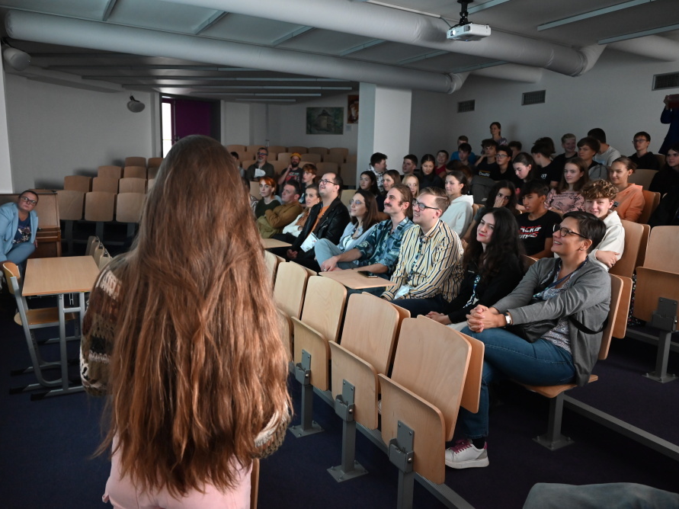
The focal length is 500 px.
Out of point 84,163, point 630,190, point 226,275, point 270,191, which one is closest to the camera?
point 226,275

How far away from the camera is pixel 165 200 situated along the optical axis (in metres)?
0.93

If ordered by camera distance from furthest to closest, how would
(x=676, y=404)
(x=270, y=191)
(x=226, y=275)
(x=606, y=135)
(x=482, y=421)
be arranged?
(x=606, y=135) → (x=270, y=191) → (x=676, y=404) → (x=482, y=421) → (x=226, y=275)

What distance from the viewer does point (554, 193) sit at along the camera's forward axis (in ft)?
16.8

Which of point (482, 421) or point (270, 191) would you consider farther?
point (270, 191)

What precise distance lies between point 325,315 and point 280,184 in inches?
259

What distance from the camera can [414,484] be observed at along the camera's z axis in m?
2.30

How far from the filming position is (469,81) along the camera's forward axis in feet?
33.1

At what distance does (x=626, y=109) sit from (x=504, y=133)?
2371 millimetres

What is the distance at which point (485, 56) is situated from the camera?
5.79 m

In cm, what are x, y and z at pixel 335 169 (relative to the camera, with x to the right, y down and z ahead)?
(-9, -186, 1087)

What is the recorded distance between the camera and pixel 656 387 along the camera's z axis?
311 cm

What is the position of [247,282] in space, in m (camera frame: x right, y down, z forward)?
(-0.18, 0.05, 0.97)

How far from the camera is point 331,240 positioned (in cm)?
467

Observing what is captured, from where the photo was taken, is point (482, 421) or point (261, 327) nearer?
point (261, 327)

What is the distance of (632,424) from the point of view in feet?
8.82

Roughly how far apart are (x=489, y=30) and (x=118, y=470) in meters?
4.98

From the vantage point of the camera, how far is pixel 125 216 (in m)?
7.00

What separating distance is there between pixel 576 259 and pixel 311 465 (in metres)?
1.68

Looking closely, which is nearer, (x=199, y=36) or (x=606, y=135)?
(x=199, y=36)

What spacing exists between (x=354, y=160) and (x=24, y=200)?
8562 mm

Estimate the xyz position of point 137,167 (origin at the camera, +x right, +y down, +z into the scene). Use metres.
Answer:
(-4.11, -1.77, 10.07)

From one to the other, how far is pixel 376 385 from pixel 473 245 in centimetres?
133
